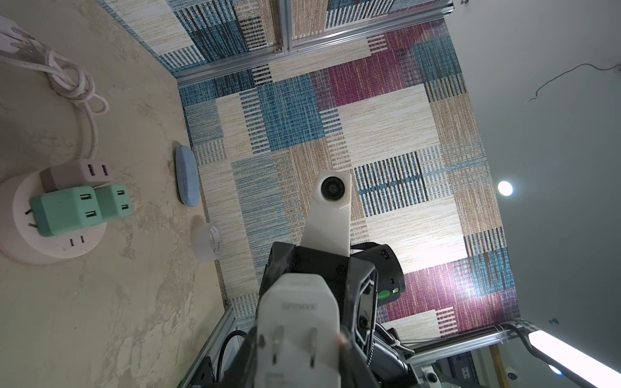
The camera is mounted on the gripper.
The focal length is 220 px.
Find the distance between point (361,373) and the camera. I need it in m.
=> 0.066 m.
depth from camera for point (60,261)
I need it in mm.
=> 262 mm.
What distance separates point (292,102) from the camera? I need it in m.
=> 0.735 m.
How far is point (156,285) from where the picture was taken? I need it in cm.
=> 41.0 cm.
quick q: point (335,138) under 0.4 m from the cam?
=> No.
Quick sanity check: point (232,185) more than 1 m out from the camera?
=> No.
